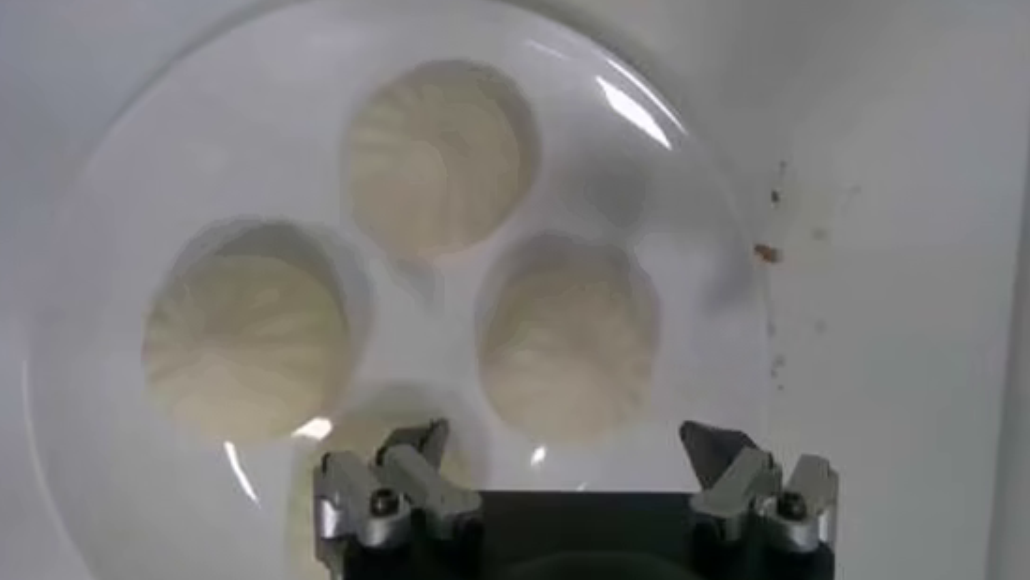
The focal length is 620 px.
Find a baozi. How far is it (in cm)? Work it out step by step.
Position in the image: (569, 336)
Opposite edges: (561, 266), (572, 442)
Apparent span = √((572 − 561)² + (442 − 266)²) = 176 px
Physical span ≈ 8.3 cm
Distance = focal length × physical span / apparent span = 620 × 8.3 / 176 = 29.2 cm
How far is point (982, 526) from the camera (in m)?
0.324
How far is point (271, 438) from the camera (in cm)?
26.7
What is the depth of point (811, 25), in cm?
31.6
